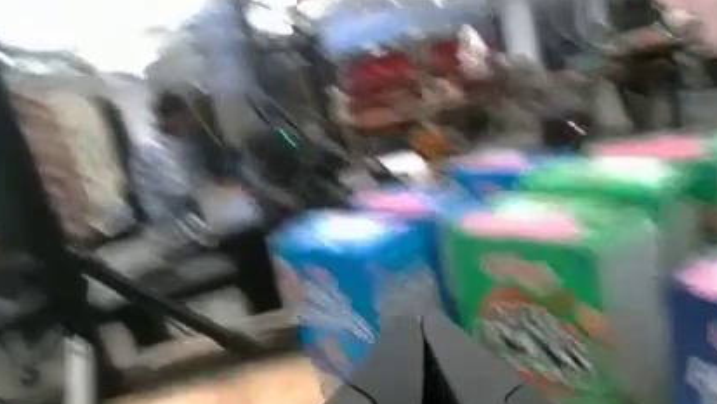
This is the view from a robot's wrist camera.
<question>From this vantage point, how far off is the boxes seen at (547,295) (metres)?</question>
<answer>0.23 meters</answer>
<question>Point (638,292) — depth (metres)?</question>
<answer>0.22 meters</answer>
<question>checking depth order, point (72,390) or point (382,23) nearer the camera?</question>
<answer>Point (72,390)</answer>
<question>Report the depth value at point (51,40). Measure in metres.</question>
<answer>4.32 meters</answer>
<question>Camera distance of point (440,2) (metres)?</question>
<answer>4.85 meters</answer>
